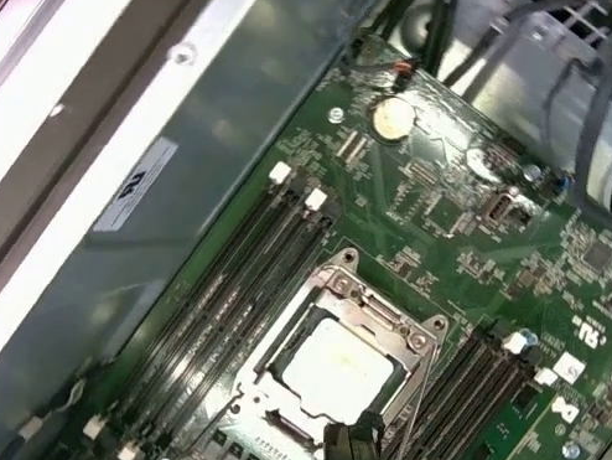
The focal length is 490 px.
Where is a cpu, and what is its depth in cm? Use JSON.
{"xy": [333, 367], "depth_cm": 23.8}
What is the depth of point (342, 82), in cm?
24.3
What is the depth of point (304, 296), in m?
0.242
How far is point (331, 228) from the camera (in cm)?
24.4
